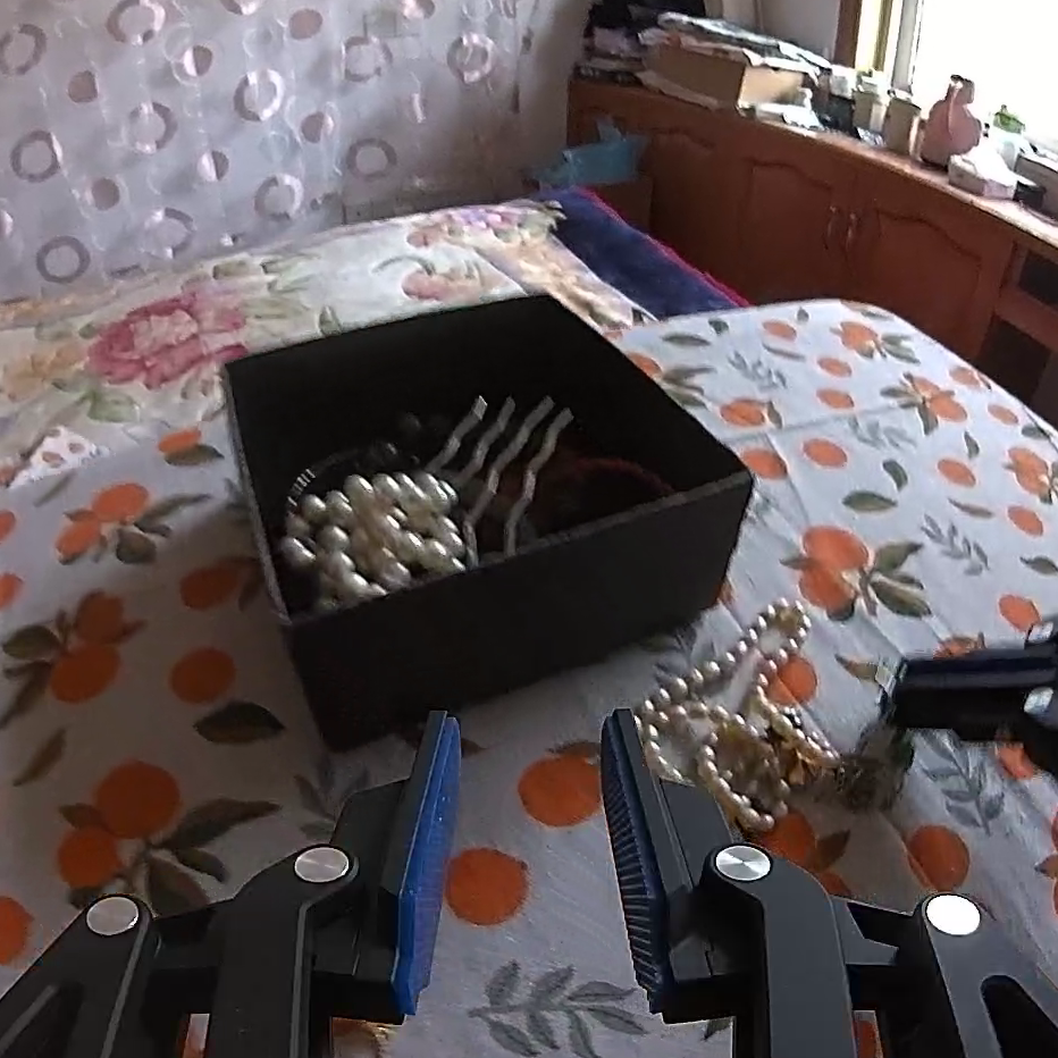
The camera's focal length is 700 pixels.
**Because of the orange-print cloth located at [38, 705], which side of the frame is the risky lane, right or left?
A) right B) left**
B)

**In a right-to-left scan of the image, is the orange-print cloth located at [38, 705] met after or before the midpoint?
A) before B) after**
B)

